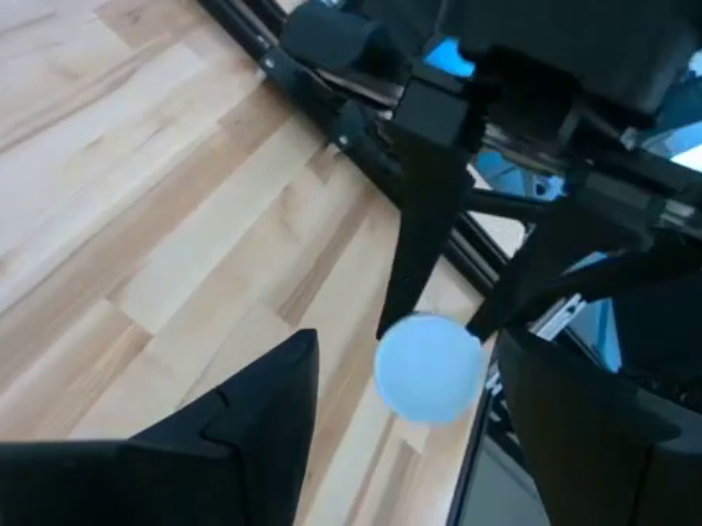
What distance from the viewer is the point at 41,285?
1.031 ft

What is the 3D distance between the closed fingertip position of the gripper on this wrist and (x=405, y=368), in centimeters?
4.9

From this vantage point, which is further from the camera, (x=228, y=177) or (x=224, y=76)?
(x=224, y=76)

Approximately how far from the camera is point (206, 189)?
416mm

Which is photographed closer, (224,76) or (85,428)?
(85,428)

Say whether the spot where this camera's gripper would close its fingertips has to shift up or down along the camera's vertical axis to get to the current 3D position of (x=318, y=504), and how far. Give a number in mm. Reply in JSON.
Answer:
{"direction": "down", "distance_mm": 173}

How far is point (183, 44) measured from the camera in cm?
45.6

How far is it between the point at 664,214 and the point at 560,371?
8.3 cm

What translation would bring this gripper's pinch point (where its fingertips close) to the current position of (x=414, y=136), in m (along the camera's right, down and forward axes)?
(0.006, -0.058, 0.034)

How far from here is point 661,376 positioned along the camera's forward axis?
0.673 m

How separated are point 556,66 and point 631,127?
29 mm

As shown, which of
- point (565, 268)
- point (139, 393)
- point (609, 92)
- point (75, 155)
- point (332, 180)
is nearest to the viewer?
point (609, 92)

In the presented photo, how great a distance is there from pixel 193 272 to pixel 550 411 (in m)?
0.341

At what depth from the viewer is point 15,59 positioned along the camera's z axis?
14.02 inches

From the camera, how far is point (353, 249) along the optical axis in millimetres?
497

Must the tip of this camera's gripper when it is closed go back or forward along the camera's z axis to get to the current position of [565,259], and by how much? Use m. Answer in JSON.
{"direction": "forward", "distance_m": 0.031}

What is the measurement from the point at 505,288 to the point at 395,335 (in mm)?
39

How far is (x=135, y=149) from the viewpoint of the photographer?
0.388 m

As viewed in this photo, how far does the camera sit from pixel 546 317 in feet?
1.809

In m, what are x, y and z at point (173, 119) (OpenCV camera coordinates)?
(-0.156, -0.126, 0.420)

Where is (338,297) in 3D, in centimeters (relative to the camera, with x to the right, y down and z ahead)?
(-1.2, 3.4, 46.2)

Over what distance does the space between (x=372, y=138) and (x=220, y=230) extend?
22.1 centimetres

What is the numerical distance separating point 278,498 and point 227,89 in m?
0.460

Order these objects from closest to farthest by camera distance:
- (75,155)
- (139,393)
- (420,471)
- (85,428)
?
(85,428) < (139,393) < (75,155) < (420,471)

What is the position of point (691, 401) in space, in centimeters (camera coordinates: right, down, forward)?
(45.8, 18.6, 61.6)

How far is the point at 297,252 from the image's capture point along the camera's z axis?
1.481 feet
